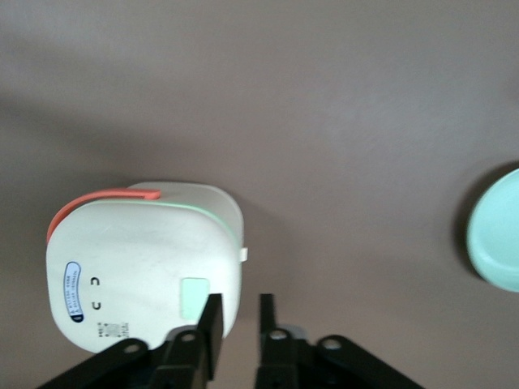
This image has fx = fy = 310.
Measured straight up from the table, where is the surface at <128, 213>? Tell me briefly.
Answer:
Its height is 17.0 cm.
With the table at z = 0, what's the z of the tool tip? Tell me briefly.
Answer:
The drop is 31.5 cm.
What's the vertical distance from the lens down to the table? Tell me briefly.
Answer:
The camera is at 45.6 cm.
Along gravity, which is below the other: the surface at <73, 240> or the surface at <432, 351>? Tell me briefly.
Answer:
It's the surface at <432, 351>.
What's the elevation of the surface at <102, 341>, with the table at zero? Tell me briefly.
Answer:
It's 18.4 cm up.
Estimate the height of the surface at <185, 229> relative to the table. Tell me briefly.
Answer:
Its height is 17.5 cm.
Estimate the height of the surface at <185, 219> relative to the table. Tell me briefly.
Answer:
It's 16.9 cm up.
